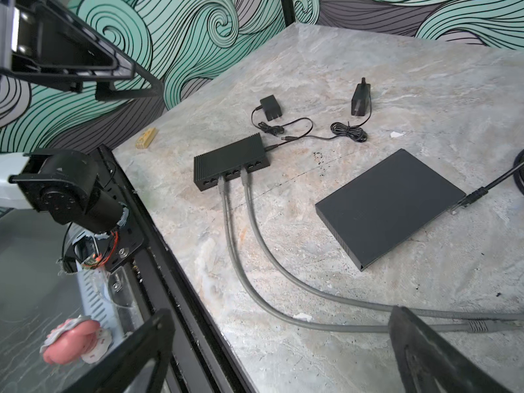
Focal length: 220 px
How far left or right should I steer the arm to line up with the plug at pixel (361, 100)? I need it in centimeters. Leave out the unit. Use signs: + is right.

15.2

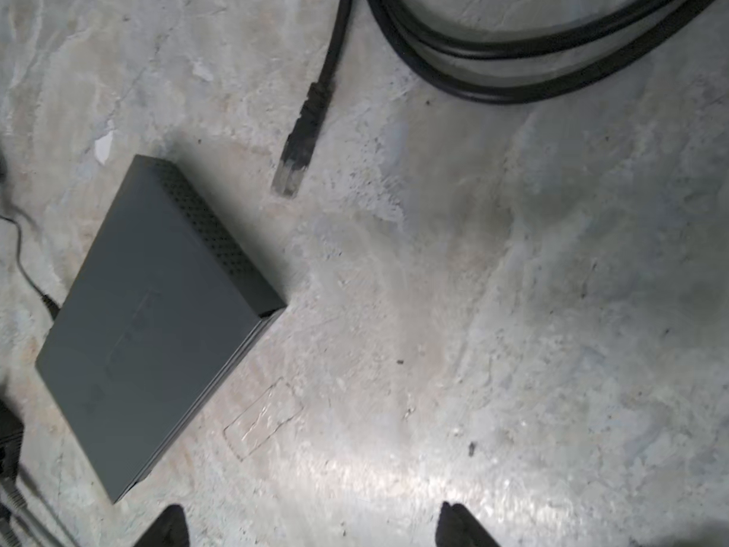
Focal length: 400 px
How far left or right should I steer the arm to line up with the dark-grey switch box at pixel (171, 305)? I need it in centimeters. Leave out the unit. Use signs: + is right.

-6.6

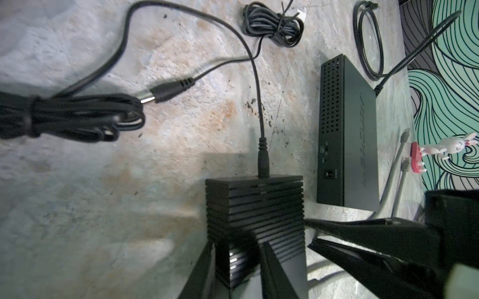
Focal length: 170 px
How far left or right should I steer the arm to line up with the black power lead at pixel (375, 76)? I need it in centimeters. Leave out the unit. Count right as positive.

26.3

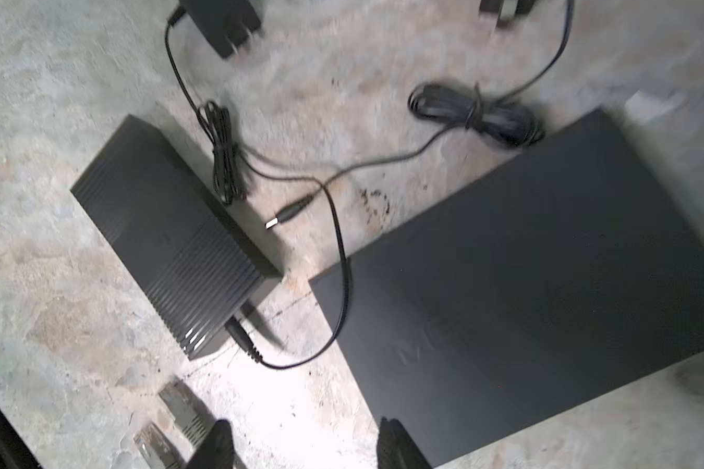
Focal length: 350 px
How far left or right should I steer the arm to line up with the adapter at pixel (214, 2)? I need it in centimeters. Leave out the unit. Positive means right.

-5.3

